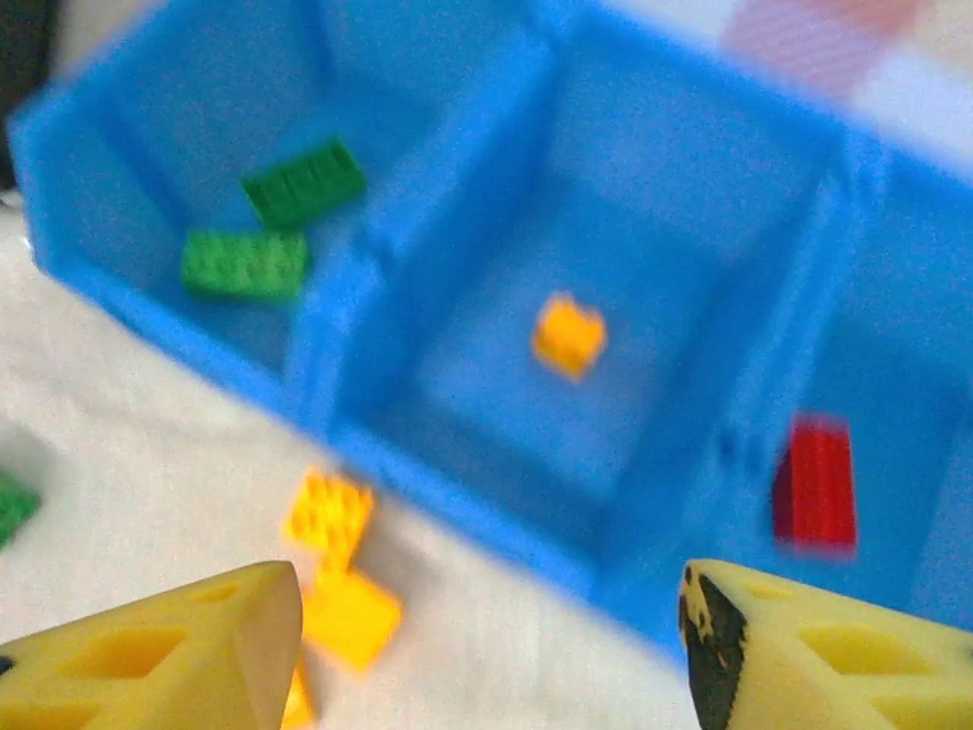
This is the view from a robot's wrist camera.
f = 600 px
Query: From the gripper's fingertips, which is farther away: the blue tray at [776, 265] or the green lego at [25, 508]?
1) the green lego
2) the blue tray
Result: 1) the green lego
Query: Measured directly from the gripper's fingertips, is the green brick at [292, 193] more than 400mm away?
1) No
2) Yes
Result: 1) No
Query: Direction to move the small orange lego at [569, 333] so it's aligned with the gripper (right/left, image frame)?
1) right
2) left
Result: 2) left
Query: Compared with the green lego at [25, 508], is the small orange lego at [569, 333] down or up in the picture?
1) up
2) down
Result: 1) up
